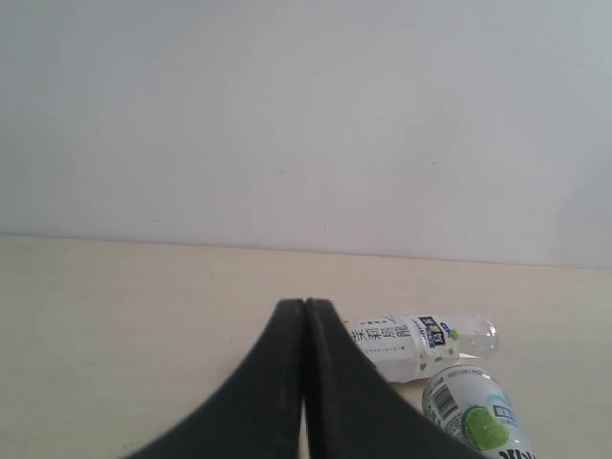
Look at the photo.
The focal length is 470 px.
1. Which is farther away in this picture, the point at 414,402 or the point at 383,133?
The point at 383,133 is the farther one.
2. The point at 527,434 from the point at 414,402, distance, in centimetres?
My estimate is 10.5 cm.
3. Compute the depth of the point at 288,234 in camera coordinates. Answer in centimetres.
Approximately 72.0 cm.
